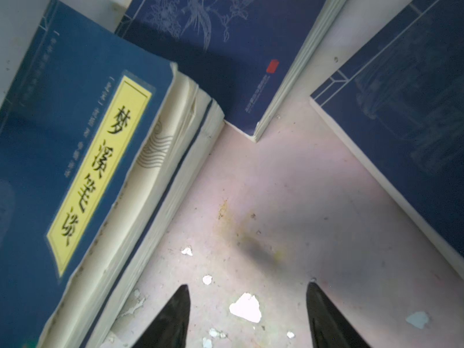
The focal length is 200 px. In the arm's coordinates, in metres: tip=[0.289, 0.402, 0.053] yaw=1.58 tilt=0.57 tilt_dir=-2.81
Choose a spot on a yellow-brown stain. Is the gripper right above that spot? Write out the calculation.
Yellow-brown stain: at (227, 217)
Where the gripper would land: (252, 262)
Offset right in the image ≈ -0.017 m
Offset up in the image ≈ 0.027 m
Image right, in the arm's axes = (cos(yaw), sin(yaw)) = (cos(1.58), sin(1.58)) = (-0.009, 1.000)
Image up, in the arm's axes = (-sin(yaw), cos(yaw)) = (-1.000, -0.009)
Move = offset right * image right + offset up * image up = -0.017 * (-0.009, 1.000) + 0.027 * (-1.000, -0.009) = (-0.027, -0.017) m
Goal = tip + move = (0.289, 0.402) + (-0.027, -0.017) = (0.262, 0.385) m
Length of the move = sqrt((-0.027)^2 + (-0.017)^2) = 0.032 m
Lined up (within 0.02 m)? 0.032 >= 0.02, so no
